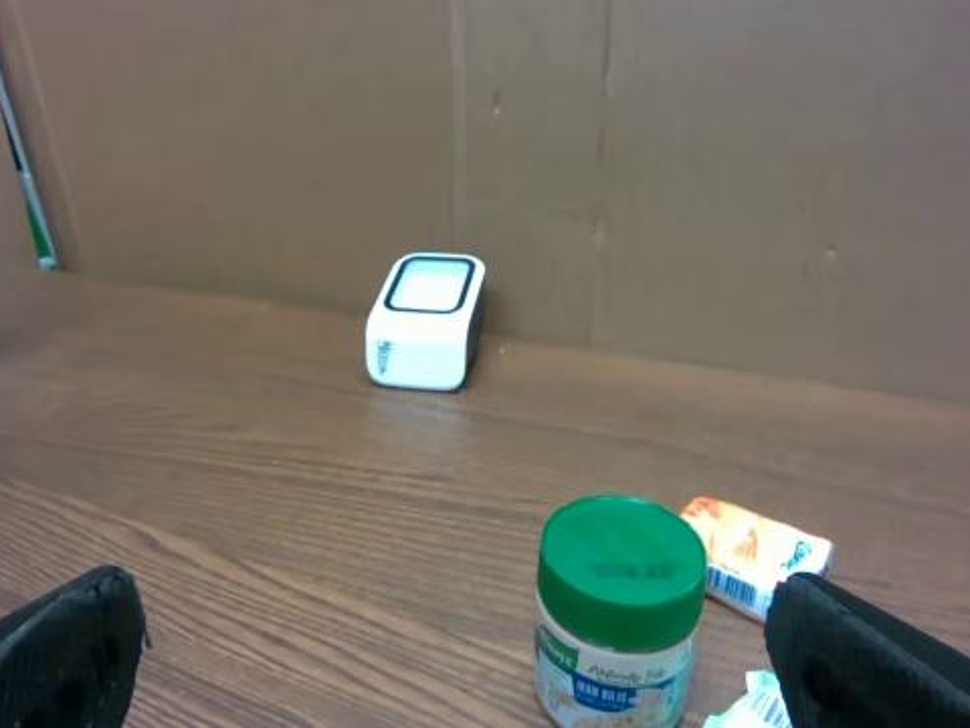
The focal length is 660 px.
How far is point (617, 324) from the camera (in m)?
0.62
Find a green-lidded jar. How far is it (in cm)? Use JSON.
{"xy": [621, 553], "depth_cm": 25.8}
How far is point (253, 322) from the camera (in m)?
0.73
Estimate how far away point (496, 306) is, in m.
0.67
